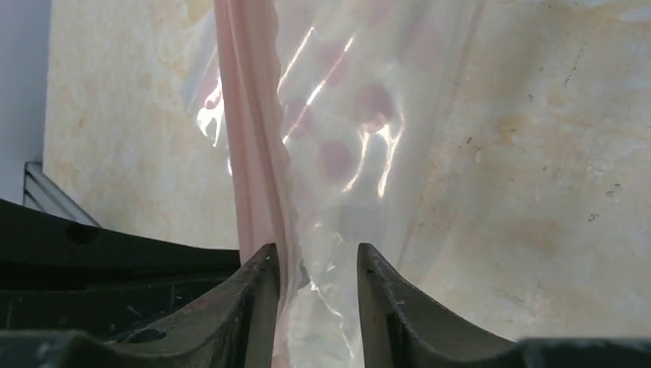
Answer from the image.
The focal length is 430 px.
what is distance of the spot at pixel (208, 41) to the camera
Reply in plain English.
The spot at pixel (208, 41) appears at a camera distance of 328 millimeters.
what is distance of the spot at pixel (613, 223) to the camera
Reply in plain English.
The spot at pixel (613, 223) appears at a camera distance of 163 millimeters.
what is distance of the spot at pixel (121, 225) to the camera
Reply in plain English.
The spot at pixel (121, 225) appears at a camera distance of 439 millimeters.
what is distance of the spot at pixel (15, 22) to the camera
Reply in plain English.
The spot at pixel (15, 22) appears at a camera distance of 564 millimeters.
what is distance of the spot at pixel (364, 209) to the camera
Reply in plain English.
The spot at pixel (364, 209) appears at a camera distance of 240 millimeters.
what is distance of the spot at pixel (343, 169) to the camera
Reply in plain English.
The spot at pixel (343, 169) appears at a camera distance of 248 millimeters.
